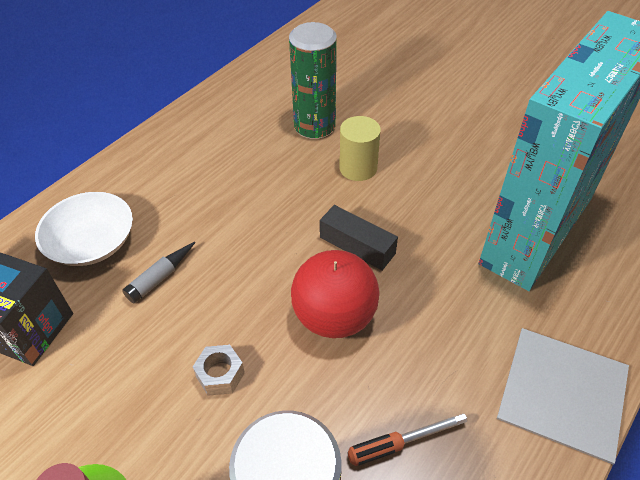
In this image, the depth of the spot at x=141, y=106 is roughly 218.6 cm.
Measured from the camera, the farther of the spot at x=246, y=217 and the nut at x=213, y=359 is the spot at x=246, y=217.
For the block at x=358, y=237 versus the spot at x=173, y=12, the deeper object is the spot at x=173, y=12.
